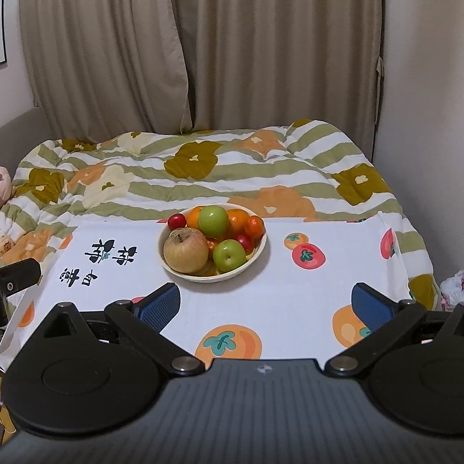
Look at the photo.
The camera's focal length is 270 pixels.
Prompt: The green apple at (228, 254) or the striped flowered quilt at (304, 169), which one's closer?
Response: green apple

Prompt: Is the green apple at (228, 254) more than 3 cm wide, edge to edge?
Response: Yes

